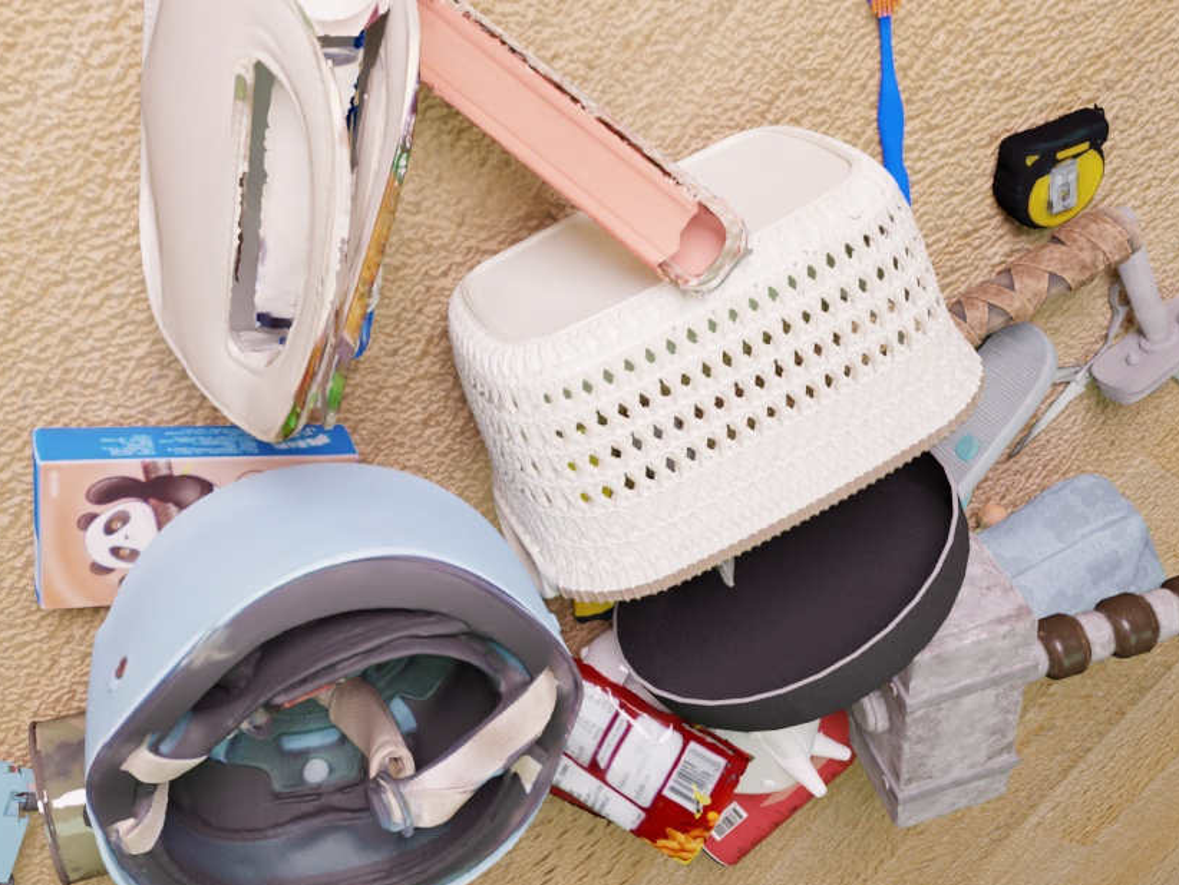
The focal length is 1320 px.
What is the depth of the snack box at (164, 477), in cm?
66.0
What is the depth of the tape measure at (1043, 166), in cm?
74.2
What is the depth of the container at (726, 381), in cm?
63.5
